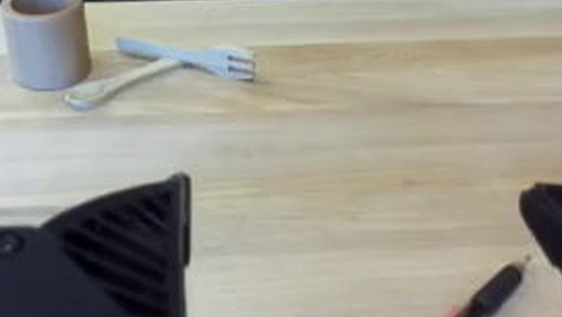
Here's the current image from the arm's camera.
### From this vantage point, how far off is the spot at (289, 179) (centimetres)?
43.9 centimetres.

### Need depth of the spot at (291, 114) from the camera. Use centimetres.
48.7 centimetres.

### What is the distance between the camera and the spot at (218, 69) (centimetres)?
51.7 centimetres.

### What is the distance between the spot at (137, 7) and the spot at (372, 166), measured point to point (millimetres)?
245 millimetres.

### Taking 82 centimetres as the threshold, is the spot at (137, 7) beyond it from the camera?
No.

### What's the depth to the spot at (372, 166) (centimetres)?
45.3 centimetres.

